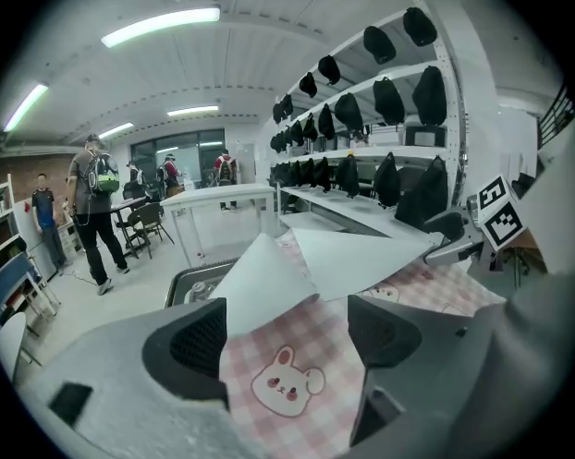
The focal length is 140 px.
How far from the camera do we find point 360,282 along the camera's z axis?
0.269 meters

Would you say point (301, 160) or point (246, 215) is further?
point (246, 215)

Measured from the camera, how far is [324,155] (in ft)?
3.223

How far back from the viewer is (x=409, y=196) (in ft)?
2.063

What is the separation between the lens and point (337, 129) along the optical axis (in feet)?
4.682

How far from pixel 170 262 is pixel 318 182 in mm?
1797

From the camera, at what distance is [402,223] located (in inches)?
27.31

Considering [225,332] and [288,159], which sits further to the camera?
[288,159]

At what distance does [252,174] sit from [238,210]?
1.660m

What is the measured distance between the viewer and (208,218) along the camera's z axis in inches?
106.84

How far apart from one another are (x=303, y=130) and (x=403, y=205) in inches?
38.57

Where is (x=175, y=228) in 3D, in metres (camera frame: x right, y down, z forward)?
(-0.780, -0.009, 0.812)

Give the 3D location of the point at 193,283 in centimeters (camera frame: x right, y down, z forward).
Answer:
(-21.9, 12.7, 27.5)

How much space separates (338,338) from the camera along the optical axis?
16.8 cm

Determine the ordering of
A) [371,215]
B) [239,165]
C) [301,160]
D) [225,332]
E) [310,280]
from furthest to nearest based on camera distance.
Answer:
[239,165], [301,160], [371,215], [310,280], [225,332]

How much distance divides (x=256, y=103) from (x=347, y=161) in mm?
3816

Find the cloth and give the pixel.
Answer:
(288, 384)

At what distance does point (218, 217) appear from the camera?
2.741m
